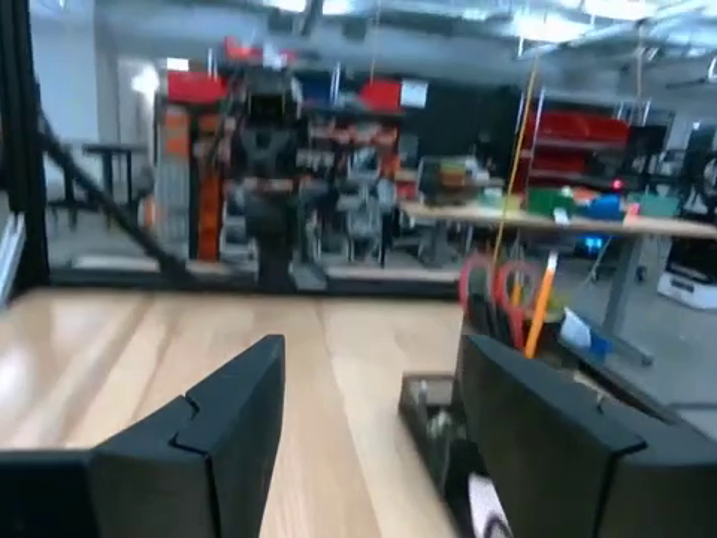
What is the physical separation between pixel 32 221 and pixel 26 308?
13.0cm

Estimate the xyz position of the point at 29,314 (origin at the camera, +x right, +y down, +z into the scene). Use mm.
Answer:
(-426, 59, 590)

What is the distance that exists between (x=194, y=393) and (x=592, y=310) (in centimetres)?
371.3

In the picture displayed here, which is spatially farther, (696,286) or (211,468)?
(696,286)

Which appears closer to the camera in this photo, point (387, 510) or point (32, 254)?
point (387, 510)

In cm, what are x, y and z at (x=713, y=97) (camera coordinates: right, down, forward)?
(340.3, -164.8, 486.2)

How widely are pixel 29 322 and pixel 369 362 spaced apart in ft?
1.400

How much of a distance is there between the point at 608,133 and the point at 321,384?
4.705 meters

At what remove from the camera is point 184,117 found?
2.388 m

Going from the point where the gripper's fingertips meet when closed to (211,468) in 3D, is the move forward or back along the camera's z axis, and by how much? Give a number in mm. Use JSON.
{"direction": "back", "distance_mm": 52}

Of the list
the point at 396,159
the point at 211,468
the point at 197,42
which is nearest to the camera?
the point at 211,468

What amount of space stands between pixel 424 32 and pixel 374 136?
9.931ft

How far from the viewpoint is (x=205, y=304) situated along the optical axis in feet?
2.263

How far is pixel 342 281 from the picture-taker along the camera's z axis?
809mm

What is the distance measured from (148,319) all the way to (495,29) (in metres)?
5.066

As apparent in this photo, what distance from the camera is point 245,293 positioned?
74.6 centimetres

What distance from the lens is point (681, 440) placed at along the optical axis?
64mm

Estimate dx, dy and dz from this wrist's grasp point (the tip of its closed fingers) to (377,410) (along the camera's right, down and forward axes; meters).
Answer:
(0.015, 0.119, 0.363)

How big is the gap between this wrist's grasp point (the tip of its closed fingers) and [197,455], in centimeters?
5.8

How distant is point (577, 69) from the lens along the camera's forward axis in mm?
4900

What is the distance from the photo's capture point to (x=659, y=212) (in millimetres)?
3054

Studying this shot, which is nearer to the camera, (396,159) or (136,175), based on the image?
(396,159)

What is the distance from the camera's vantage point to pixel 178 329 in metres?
0.599

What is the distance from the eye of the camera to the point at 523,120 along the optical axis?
4.299m

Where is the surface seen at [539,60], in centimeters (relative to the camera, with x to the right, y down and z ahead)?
(177.0, -204.7, 485.1)

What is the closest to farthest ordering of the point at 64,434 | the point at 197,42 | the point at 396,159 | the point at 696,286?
the point at 64,434, the point at 396,159, the point at 696,286, the point at 197,42

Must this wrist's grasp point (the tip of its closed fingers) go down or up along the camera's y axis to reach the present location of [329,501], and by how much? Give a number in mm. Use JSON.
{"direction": "down", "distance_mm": 149}
